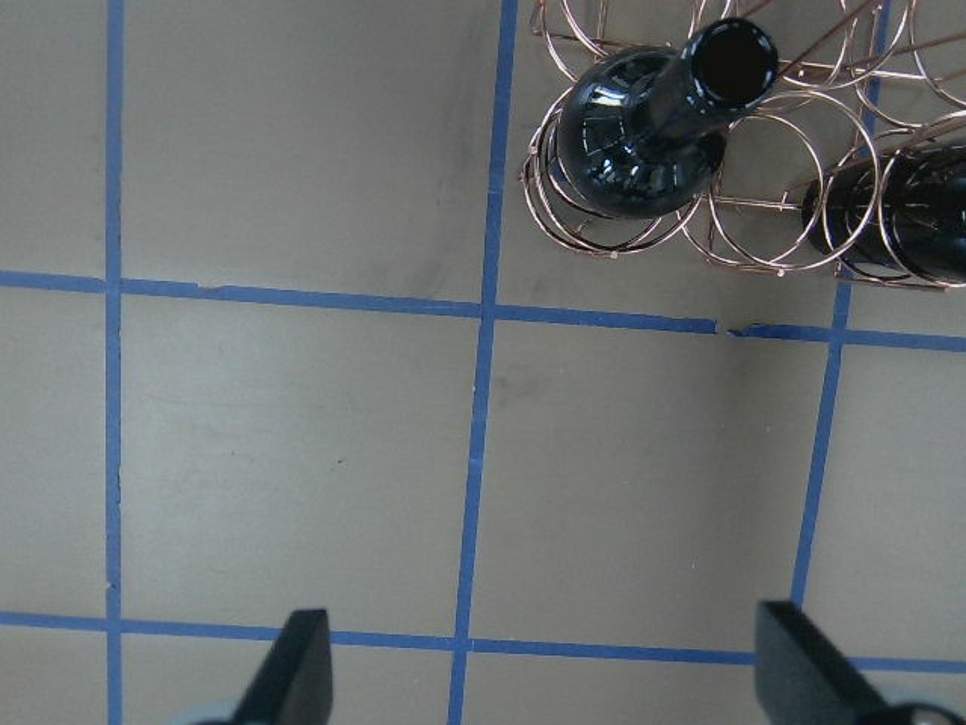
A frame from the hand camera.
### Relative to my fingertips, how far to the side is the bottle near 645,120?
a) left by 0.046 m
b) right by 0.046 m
b)

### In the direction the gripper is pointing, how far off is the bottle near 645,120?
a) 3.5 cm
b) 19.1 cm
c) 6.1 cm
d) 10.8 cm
d)

